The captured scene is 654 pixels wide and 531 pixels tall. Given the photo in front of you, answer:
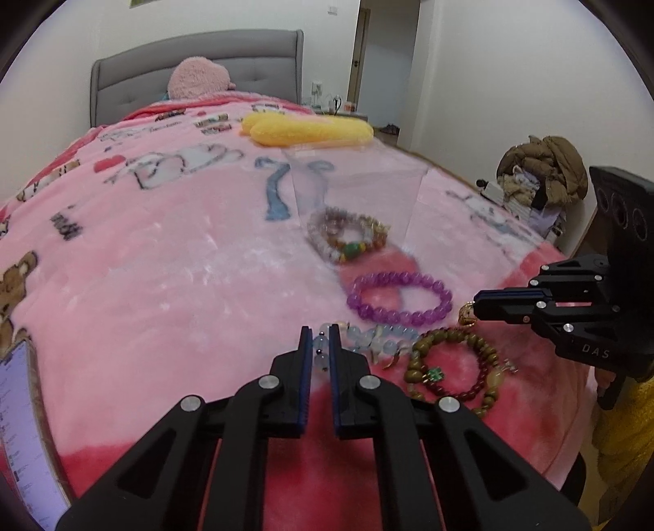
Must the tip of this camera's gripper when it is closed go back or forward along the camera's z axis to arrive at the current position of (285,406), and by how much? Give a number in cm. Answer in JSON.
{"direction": "back", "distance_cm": 5.9}

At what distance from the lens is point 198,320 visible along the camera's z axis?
0.135 meters

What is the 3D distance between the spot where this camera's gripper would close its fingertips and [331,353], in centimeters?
3.2

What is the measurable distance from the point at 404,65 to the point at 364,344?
4280mm

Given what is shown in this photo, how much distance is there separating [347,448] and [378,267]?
0.133 metres

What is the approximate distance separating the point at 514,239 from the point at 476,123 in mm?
2132

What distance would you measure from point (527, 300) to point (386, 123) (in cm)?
410.3

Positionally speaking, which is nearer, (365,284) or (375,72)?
(365,284)

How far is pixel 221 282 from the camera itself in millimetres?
160

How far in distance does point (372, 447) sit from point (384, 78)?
13.741 feet

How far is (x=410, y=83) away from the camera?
2.030 metres

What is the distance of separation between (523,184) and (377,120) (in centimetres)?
292.7

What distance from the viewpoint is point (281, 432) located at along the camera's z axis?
66 mm

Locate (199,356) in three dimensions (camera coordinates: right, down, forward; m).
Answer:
(-0.067, 0.044, 0.118)

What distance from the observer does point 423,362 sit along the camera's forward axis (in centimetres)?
13.2

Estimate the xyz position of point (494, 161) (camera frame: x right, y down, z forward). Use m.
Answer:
(1.412, -0.942, 1.567)

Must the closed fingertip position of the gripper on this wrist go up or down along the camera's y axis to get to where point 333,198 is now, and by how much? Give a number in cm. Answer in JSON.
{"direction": "up", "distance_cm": 8.2}

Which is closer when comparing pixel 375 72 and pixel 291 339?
pixel 291 339

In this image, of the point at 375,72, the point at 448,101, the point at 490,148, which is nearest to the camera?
the point at 490,148

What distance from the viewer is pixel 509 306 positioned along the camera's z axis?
0.129 metres

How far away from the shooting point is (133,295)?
0.454 ft

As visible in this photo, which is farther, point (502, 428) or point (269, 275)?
point (269, 275)

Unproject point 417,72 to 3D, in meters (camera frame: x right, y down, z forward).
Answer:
(0.989, -2.139, 1.876)

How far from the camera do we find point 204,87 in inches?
42.62

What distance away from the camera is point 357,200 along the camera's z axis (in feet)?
0.522

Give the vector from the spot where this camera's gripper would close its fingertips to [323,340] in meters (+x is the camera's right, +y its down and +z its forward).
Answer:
(0.000, 0.000, 0.000)

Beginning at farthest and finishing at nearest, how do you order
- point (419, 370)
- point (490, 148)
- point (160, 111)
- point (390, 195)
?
point (490, 148) → point (160, 111) → point (390, 195) → point (419, 370)
